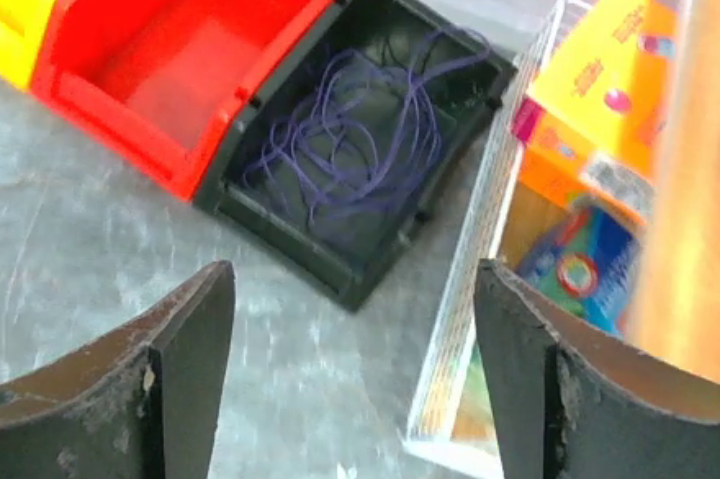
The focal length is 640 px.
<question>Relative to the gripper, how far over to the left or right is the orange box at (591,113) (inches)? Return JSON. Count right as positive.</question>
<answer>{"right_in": 4.9}</answer>
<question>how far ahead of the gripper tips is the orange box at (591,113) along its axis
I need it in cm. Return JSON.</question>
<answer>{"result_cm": 16.4}</answer>
